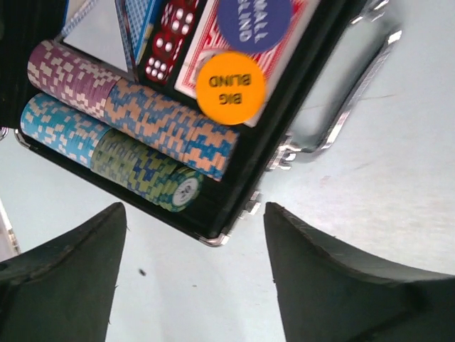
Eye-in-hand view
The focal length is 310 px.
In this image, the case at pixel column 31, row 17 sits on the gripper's left.
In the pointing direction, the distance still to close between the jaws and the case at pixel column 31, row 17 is 14.5 cm.
